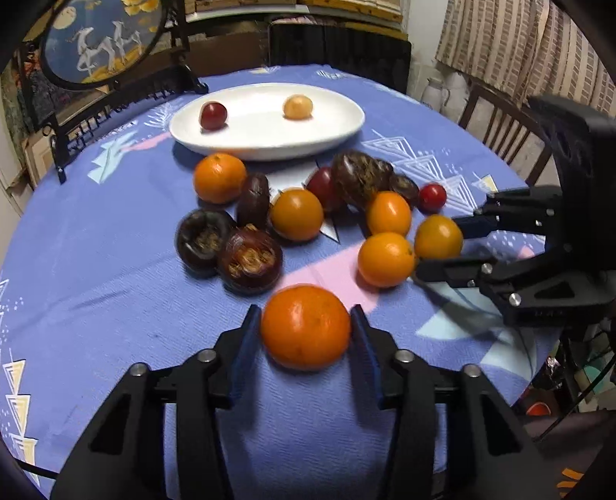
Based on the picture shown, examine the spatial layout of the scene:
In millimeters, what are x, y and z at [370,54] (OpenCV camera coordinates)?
(458, -1381, 1164)

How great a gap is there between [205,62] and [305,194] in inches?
49.05

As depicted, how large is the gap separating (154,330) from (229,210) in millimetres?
113

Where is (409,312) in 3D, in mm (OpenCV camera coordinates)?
(68, 39, 140)

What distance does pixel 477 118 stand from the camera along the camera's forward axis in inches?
37.78

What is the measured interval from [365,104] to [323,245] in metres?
0.353

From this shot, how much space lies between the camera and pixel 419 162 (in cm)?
25.6

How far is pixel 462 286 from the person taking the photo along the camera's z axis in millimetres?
118

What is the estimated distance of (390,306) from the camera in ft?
0.470

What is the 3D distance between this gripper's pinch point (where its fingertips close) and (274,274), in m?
0.030

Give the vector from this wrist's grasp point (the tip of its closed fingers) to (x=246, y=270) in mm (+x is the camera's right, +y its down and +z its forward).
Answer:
(-33, -24, 3)

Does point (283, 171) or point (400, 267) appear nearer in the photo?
point (400, 267)

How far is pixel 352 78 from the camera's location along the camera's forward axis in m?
0.489

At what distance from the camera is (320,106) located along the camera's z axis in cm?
32.3

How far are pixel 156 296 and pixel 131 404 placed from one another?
0.106m

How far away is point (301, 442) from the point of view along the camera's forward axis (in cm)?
9.2

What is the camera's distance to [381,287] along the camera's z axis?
0.152m

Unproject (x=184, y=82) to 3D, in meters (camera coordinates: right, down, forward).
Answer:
(-0.297, -0.422, 0.418)

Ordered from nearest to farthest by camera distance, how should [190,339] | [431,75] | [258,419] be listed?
[258,419] < [190,339] < [431,75]

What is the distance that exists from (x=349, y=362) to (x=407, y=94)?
180.9 cm

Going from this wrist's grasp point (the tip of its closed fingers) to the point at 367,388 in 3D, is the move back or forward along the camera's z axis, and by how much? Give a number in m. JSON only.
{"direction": "back", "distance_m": 0.019}

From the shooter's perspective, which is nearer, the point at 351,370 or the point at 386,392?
the point at 386,392

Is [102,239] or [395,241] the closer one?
[395,241]

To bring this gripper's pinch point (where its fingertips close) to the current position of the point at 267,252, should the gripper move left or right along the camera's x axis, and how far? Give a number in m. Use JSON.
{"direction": "left", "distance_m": 0.022}

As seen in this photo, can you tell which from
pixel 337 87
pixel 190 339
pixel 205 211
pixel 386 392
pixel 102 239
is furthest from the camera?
pixel 337 87

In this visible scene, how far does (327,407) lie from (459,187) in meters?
0.267

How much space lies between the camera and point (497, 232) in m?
0.188
